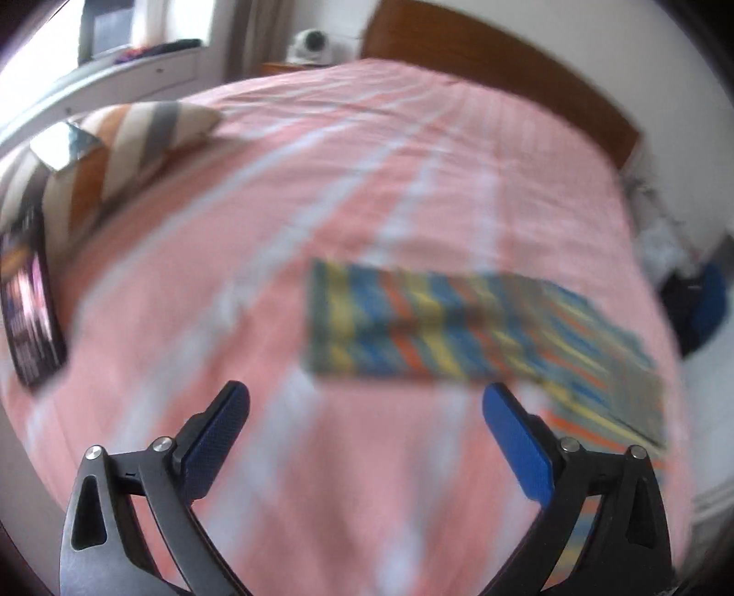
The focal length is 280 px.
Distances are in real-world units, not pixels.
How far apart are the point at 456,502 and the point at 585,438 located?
0.578ft

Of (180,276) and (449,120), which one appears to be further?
(449,120)

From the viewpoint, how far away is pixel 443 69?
1.080m

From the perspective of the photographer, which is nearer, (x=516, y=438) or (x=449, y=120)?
(x=516, y=438)

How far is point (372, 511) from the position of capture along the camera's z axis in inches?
5.69

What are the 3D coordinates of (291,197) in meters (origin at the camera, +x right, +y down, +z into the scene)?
(-0.080, -0.116, 0.289)

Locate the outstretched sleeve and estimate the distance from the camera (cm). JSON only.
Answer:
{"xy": [413, 335], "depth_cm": 22.7}

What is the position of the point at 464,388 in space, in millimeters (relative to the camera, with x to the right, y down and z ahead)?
(81, 69, 211)

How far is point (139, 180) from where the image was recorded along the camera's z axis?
213 mm

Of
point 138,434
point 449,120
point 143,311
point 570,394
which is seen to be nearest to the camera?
point 138,434

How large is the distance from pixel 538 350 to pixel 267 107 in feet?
1.995

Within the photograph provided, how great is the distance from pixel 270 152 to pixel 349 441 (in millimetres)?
364

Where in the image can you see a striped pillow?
(119, 151)

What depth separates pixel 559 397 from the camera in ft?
0.729

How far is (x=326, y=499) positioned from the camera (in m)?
0.143

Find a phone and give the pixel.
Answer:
[28, 298]

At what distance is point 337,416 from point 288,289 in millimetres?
106

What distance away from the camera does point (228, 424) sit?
0.277ft

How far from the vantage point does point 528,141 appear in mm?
921

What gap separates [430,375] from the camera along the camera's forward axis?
0.692 ft
